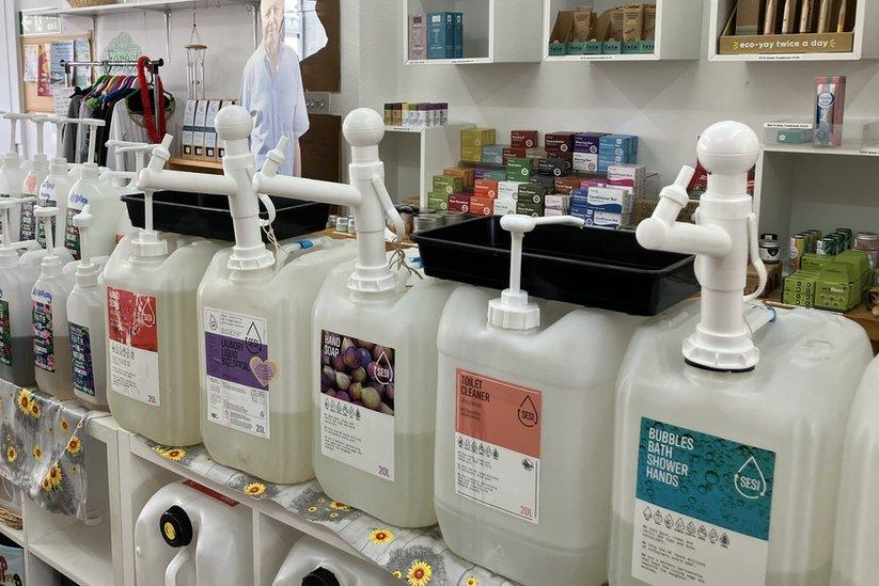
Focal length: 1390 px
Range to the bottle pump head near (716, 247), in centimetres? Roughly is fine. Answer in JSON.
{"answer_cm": 166}
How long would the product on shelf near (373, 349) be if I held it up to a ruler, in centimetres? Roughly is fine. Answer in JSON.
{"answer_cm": 61}
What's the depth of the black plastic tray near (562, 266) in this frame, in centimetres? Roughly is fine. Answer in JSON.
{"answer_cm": 184}
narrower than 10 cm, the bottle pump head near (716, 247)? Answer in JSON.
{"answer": false}
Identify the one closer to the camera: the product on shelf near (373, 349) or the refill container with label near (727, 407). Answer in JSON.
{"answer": "refill container with label"}
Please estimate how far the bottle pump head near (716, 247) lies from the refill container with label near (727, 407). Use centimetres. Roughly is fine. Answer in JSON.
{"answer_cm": 19}
